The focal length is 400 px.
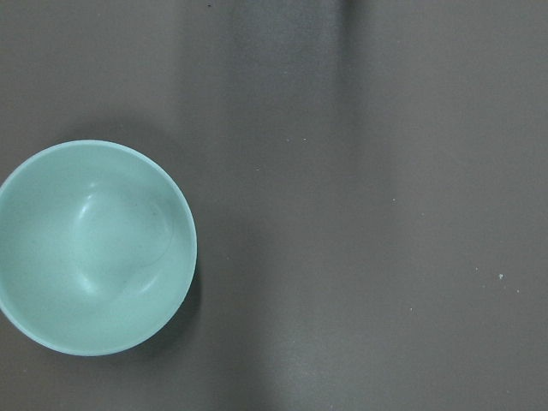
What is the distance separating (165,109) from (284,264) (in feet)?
0.491

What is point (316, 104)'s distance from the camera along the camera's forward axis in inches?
11.94

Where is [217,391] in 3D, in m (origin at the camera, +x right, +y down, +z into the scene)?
(-0.044, 0.144, 0.303)

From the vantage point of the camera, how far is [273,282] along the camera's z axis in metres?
0.303

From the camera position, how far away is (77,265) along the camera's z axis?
0.958 ft

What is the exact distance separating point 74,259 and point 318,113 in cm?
21.3

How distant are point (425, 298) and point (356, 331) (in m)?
0.059

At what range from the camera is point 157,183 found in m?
0.268

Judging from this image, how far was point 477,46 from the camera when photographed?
0.995 ft

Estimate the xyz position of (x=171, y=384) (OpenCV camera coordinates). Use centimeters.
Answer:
(-7.9, 13.8, 30.3)

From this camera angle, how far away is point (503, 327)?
303 mm

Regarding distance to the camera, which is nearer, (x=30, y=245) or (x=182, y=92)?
(x=30, y=245)

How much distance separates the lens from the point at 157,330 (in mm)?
247

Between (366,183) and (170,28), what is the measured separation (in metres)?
0.191

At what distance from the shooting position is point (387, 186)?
0.995 feet

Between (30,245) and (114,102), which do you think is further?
(114,102)

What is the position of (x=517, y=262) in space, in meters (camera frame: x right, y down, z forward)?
(0.186, 0.045, 0.303)

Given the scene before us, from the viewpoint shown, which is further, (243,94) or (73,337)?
(243,94)

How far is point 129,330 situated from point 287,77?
213 millimetres

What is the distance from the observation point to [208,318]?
30.3 cm

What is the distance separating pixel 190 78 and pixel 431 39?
187mm
